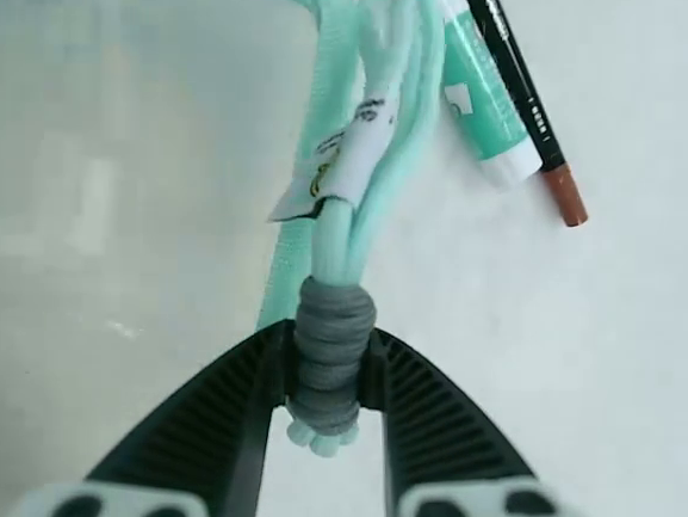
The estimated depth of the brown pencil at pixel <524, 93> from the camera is 19 cm.
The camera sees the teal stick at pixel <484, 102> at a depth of 18 cm.
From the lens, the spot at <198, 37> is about 20 cm away.
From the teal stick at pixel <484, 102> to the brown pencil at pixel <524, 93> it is 2 cm.
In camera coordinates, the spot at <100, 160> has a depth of 21 cm.
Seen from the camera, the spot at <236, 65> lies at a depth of 20 cm.
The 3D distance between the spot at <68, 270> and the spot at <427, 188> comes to 15 cm.
